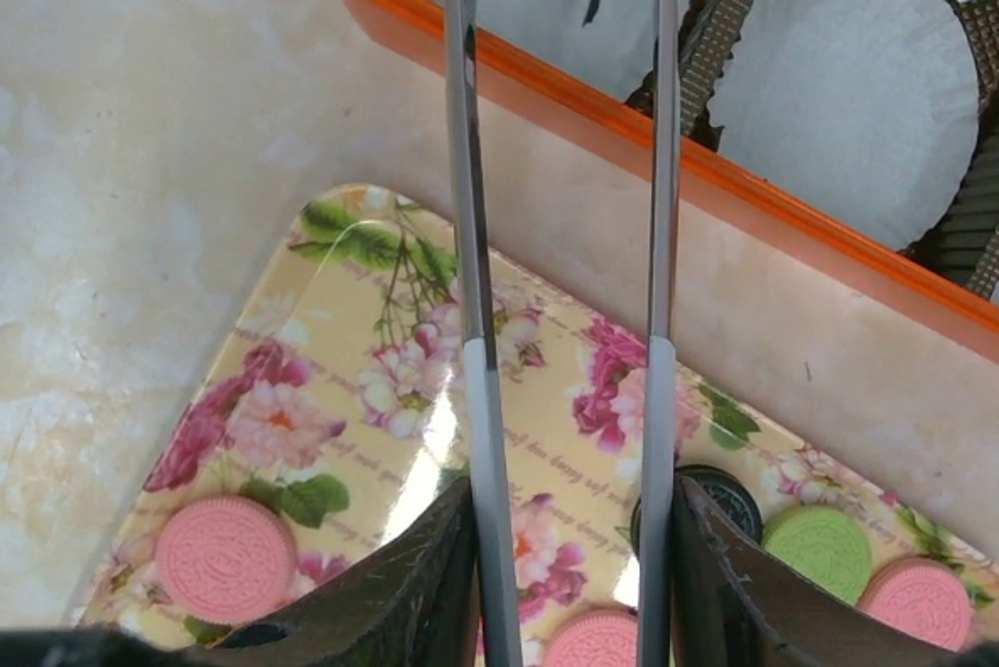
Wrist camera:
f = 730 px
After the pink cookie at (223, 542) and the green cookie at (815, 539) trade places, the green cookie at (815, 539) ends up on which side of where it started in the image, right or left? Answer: left
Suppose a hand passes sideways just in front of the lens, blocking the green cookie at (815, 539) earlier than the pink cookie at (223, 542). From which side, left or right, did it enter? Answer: right
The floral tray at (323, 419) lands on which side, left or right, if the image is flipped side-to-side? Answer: right
